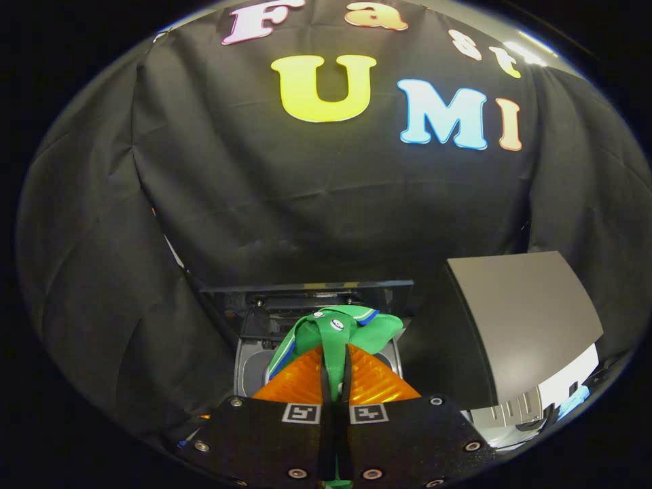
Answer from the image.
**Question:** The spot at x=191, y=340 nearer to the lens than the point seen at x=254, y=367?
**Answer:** no

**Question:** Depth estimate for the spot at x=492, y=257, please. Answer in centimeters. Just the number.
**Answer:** 35.2

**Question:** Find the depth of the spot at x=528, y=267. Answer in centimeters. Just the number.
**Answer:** 31.9

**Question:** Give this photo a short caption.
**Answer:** Gripper holding a green cloth

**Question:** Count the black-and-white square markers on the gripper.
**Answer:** There are two black-and-white square markers.

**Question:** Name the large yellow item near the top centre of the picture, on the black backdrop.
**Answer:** It is a yellow letter U.

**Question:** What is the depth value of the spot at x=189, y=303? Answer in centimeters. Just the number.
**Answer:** 71.5

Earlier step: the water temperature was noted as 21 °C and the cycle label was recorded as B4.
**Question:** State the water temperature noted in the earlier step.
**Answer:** 21 °C

